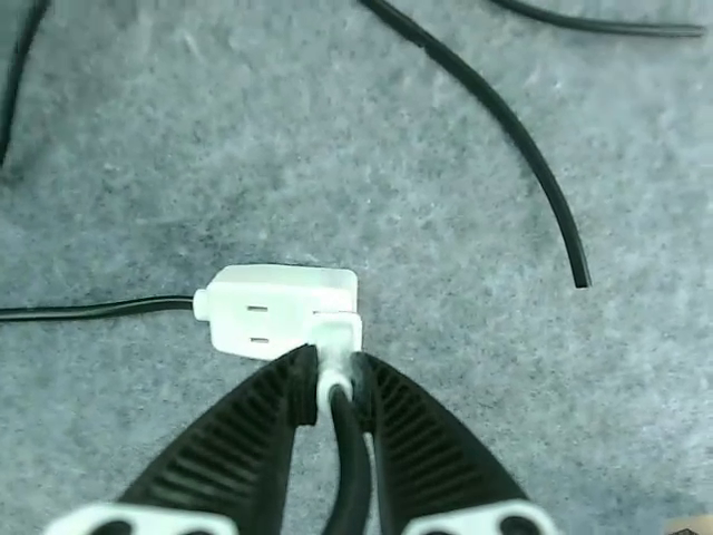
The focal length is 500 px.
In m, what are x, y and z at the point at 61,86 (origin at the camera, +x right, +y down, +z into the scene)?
(-0.095, -0.057, 0.156)

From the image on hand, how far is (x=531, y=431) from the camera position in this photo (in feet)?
0.656

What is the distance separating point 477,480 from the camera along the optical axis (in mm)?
84

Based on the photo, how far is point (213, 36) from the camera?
5.89 inches

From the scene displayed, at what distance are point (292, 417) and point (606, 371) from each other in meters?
0.131

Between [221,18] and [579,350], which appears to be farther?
[579,350]

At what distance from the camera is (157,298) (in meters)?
0.182

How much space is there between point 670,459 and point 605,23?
0.166 metres

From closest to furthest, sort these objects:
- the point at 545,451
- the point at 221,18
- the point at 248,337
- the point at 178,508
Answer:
the point at 178,508
the point at 221,18
the point at 248,337
the point at 545,451

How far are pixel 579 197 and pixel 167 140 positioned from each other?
0.439ft

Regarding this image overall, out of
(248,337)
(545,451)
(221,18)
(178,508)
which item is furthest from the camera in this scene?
(545,451)

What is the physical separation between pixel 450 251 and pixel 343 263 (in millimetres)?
37

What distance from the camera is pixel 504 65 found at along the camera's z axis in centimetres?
14.9

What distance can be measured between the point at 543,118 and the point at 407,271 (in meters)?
0.065

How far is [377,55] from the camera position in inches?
5.89

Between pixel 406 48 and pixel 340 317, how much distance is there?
0.082 metres

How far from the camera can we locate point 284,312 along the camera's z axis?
0.537ft

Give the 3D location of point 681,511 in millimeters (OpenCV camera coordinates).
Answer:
(132, 103, 212)

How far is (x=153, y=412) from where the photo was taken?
0.203 metres

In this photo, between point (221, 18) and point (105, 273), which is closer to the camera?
point (221, 18)

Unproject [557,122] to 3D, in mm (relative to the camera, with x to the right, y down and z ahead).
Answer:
(58, -45, 154)

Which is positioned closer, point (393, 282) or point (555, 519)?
point (393, 282)

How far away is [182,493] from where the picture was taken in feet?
0.262
